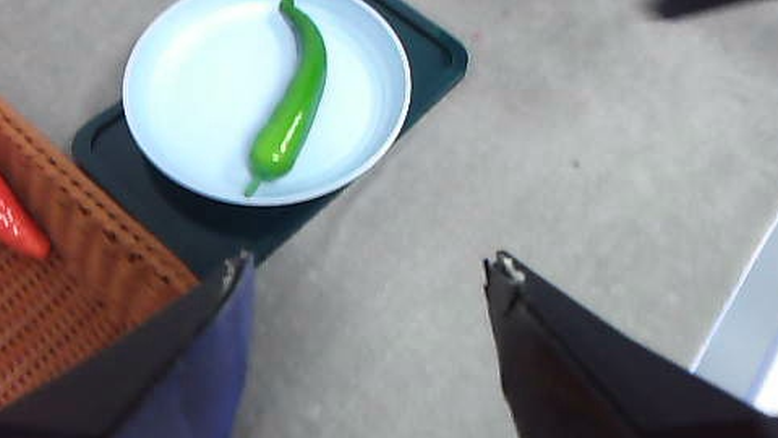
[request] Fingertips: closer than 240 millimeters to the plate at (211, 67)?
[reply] No
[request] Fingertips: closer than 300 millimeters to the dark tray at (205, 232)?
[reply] No
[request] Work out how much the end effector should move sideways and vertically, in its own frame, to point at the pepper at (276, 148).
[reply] 66 millimeters left, 114 millimeters down
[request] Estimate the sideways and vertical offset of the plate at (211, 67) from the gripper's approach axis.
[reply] 122 millimeters left, 79 millimeters down
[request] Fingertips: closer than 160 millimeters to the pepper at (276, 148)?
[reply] No
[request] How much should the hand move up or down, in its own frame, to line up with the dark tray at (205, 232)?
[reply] 159 millimeters down
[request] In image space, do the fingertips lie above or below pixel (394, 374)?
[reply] Above
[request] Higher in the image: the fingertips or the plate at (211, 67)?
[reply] The plate at (211, 67)
